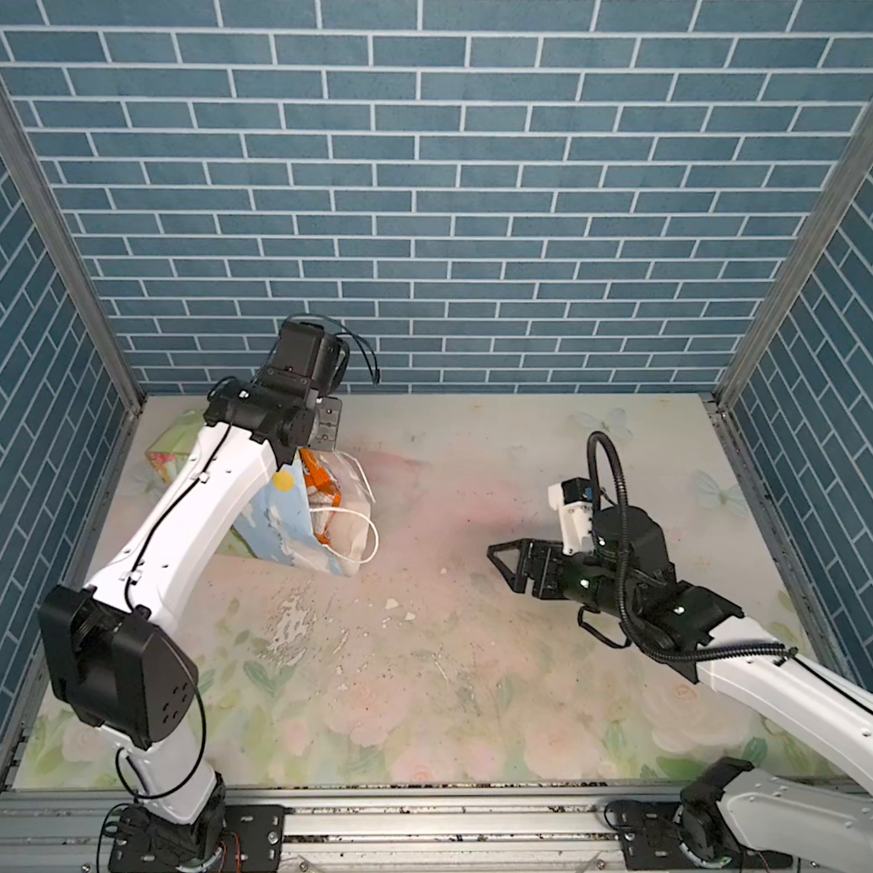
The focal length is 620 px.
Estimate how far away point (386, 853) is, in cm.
74.4
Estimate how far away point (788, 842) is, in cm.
57.4
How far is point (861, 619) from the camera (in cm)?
90.7
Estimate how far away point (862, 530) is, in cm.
90.7
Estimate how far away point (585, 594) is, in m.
0.699
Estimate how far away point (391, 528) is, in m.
1.042
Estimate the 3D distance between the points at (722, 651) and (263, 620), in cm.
63.8
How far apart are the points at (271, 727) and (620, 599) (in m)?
0.507
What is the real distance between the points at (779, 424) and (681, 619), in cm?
69.3
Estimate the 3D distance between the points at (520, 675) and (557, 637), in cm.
8.6
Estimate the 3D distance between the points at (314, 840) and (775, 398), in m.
1.041
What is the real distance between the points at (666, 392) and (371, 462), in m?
0.639
